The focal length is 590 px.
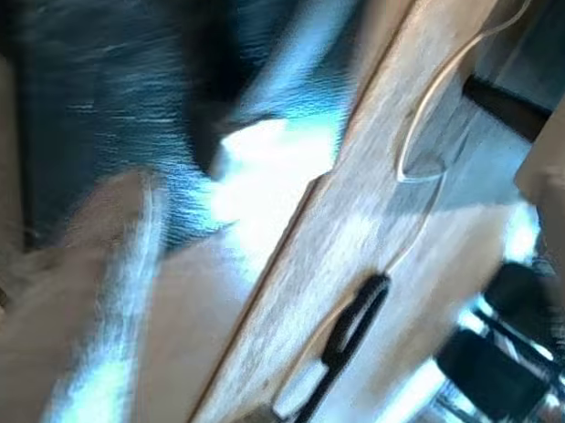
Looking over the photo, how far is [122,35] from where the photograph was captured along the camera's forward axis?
0.536ft

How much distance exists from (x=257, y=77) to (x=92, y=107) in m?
0.054

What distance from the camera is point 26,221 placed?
0.173 m

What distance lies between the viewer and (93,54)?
15.9 cm

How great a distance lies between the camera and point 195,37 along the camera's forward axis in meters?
0.182

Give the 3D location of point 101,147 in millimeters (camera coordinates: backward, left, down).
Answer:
(-179, 54, -19)

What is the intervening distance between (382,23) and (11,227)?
19.09 inches

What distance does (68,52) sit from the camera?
15.3 centimetres

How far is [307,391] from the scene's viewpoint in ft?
3.413

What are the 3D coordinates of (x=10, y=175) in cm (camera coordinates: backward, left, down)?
(-16.7, 7.6, -1.0)

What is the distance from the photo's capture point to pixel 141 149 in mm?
193

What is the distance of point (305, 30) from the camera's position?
18.4cm

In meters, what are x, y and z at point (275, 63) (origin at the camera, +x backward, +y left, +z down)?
(-0.186, 0.003, -0.046)

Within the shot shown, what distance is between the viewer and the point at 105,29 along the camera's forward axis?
0.520 ft

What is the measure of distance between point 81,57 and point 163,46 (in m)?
0.027
